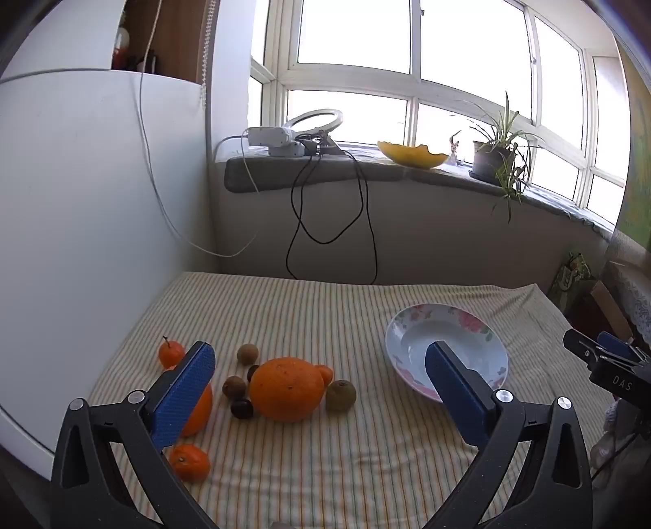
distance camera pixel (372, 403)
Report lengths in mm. Around 245 millimeters
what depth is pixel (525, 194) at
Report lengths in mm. Around 519 millimeters
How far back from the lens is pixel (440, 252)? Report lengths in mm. Around 611 millimeters
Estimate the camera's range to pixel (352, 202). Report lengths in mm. Around 552 millimeters
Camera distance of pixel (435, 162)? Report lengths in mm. Around 510 millimeters
